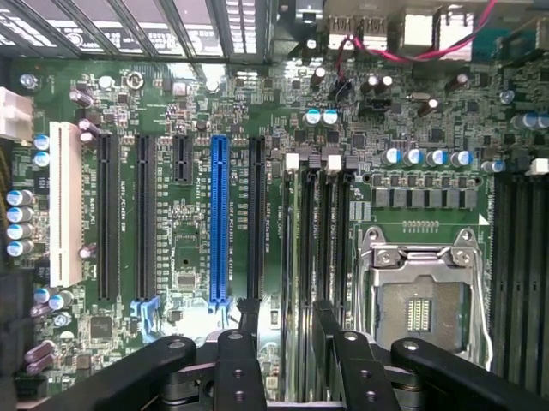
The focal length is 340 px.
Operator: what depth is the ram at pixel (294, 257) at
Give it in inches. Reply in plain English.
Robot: The range from the camera to the ram at pixel (294, 257) is 8 inches.
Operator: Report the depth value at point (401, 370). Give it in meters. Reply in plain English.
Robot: Seen from the camera, point (401, 370) lies at a depth of 0.09 meters.
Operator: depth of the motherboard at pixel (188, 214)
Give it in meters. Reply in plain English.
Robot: The camera is separated from the motherboard at pixel (188, 214) by 0.19 meters.
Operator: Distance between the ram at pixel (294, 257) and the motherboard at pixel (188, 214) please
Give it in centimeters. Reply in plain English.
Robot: The ram at pixel (294, 257) and the motherboard at pixel (188, 214) sit about 6 centimeters from each other.
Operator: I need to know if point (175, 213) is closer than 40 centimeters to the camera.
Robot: yes
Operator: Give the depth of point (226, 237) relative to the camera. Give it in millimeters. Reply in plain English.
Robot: Relative to the camera, point (226, 237) sits at a depth of 187 millimeters.
